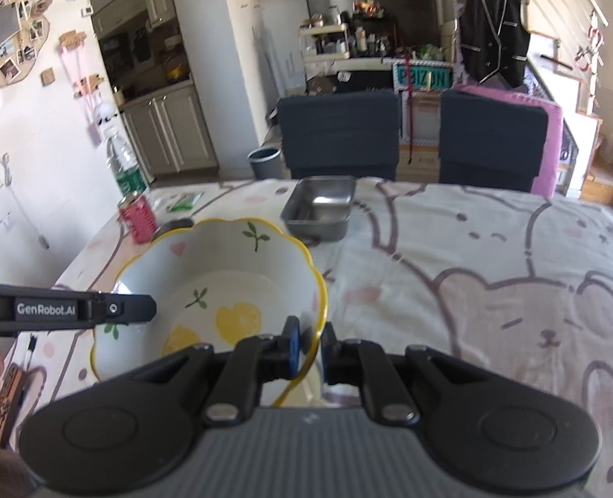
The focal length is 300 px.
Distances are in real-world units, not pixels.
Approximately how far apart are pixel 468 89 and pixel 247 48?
1564 millimetres

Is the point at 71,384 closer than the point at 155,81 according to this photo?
Yes

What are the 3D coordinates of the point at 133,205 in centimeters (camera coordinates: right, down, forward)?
(-33.0, -8.6, 49.1)

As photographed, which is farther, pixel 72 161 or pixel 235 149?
pixel 235 149

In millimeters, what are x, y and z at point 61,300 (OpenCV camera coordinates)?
(-112, 22, 100)

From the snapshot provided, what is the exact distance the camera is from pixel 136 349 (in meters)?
0.161

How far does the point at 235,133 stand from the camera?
2193 mm

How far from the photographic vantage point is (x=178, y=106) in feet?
7.047

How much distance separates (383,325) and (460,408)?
0.287m

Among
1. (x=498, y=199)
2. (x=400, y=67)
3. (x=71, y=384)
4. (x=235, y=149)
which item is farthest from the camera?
(x=235, y=149)

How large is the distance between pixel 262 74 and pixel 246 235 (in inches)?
94.34

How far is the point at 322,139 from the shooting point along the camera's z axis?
91.8 cm

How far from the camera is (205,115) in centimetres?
213.4

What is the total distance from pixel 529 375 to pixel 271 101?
2541 millimetres

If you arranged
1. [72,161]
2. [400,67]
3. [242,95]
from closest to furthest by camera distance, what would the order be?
[72,161], [400,67], [242,95]

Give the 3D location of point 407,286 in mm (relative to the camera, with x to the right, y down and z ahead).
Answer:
(129, 48, 364)

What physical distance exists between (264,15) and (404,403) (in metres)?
2.714

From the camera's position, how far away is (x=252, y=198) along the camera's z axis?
1.947 feet

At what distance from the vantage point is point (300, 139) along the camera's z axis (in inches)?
36.57

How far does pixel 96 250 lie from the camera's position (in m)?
0.560

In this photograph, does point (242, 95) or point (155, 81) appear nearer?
point (242, 95)

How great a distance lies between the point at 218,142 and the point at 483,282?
7.751ft

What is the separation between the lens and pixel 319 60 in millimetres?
1750
